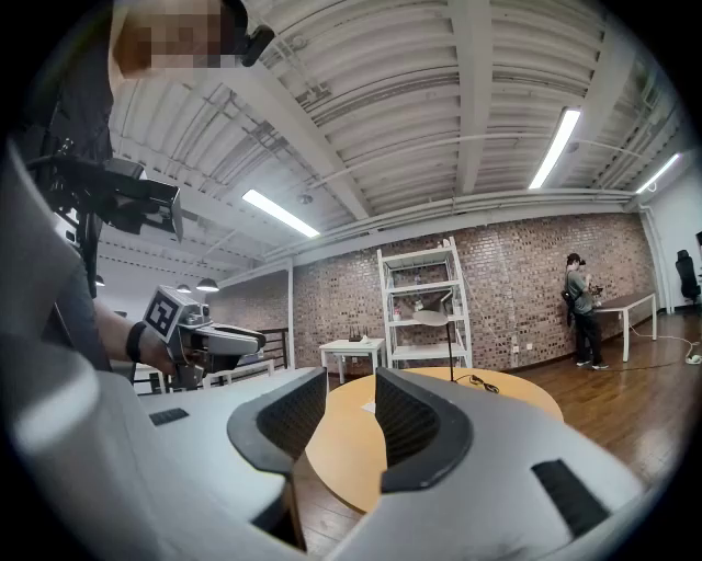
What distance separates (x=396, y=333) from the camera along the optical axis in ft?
8.303

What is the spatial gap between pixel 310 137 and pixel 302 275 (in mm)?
2682

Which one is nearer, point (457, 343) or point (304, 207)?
point (457, 343)

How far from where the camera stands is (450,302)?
2.274 m

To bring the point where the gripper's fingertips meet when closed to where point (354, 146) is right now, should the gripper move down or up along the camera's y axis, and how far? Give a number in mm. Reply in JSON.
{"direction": "up", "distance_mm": 1653}

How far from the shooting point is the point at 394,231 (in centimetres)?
282.9

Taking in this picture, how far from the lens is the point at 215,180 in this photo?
1.684 m

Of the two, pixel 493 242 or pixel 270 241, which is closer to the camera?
pixel 493 242

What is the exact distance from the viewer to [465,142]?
1313 millimetres

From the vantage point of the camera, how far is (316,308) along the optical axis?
10.576ft

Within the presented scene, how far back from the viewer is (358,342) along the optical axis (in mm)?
2287

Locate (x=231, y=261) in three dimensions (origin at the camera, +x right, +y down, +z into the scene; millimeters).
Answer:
(-3206, -547, 3855)

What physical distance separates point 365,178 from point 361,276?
161.6 cm

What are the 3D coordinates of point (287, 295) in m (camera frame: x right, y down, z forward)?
(-1.434, 0.304, 3.568)

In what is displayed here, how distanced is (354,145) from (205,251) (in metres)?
4.048

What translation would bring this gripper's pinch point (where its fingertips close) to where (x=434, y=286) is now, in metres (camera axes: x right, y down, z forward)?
(0.978, 0.003, 1.717)

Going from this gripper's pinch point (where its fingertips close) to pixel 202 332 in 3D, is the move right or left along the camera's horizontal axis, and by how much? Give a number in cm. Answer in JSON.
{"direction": "left", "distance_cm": 20.9}

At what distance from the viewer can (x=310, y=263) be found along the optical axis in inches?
137.23

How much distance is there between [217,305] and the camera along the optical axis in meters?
4.880

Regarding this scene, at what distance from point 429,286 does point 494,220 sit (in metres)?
1.845

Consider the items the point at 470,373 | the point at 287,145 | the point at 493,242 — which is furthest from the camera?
the point at 493,242

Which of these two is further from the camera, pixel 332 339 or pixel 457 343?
pixel 332 339

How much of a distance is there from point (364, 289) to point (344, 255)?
0.792 metres

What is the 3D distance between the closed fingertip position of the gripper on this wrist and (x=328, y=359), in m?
3.186

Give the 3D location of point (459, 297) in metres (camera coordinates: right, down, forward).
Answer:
(1.582, 0.233, 2.200)

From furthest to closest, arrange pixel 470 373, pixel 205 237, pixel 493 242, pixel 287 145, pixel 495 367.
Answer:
1. pixel 205 237
2. pixel 493 242
3. pixel 495 367
4. pixel 287 145
5. pixel 470 373

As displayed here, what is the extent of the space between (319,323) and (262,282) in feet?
6.850
